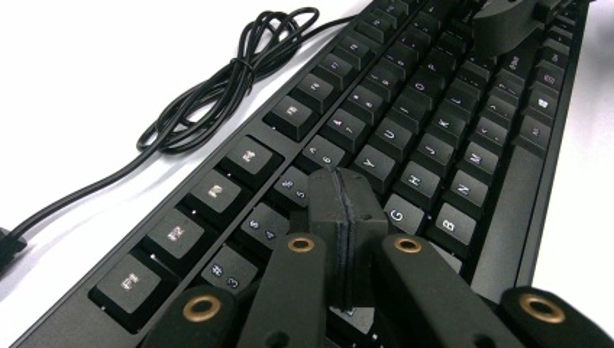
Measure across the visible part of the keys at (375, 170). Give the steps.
Physical size: about 1.6 cm
Opposite edges: (357, 158), (390, 180)
Apparent size = sqrt((390 - 357)^2 + (180 - 158)^2) = 40 px
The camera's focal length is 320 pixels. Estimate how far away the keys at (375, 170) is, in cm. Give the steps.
Distance = focal length * physical size / apparent size = 320 * 1.6 / 40 = 12.8 cm
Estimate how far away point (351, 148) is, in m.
0.132
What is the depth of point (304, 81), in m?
0.146
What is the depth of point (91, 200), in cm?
12.7
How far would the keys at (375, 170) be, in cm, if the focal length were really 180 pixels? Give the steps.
Distance = focal length * physical size / apparent size = 180 * 1.6 / 40 = 7.2 cm
